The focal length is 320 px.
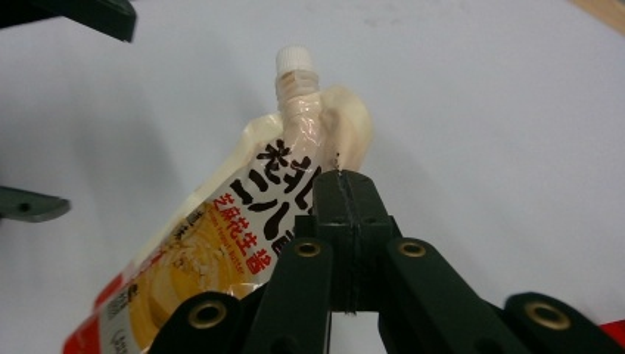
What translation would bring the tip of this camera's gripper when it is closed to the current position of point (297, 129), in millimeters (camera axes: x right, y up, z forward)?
(-14, 24, 8)

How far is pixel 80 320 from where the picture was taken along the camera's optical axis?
15.3cm

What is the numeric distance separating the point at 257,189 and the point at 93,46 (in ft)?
0.75

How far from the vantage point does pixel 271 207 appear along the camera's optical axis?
11.7 centimetres

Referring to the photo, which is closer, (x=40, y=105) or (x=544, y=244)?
(x=544, y=244)

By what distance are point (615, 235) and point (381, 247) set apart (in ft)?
0.61

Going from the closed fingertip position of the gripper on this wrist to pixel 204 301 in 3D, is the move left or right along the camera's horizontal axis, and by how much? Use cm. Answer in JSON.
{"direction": "left", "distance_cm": 2.8}

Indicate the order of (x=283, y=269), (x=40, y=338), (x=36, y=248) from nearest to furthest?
1. (x=283, y=269)
2. (x=40, y=338)
3. (x=36, y=248)

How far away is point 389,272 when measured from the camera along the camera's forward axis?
68mm

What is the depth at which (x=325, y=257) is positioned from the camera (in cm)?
6.8

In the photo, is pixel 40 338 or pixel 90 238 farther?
pixel 90 238

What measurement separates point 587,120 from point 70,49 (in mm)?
390

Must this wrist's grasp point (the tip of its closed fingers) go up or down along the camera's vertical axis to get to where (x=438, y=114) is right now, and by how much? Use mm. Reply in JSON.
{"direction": "up", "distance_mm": 50}

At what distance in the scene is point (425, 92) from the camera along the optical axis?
23.4cm

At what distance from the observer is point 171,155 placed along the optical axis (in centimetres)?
20.2

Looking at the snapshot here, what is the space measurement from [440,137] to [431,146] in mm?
10

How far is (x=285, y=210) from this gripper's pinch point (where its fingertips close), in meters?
0.02

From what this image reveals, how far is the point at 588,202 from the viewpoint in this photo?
0.19 metres

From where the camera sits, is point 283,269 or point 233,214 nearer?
point 283,269

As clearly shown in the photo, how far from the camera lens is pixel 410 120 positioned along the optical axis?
22.0 cm

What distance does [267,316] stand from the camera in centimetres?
5.2

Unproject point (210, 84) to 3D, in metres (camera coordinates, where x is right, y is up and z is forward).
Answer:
(-0.074, 0.067, 0.234)

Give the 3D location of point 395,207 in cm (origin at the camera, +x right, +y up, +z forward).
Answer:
(4.9, -1.8, 18.7)

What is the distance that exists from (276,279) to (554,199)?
20.0 cm

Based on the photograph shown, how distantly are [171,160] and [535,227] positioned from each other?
22.0 centimetres

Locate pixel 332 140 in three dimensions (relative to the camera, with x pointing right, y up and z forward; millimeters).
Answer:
(7, 12, 112)

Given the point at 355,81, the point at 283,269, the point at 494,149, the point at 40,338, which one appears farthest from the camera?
the point at 355,81
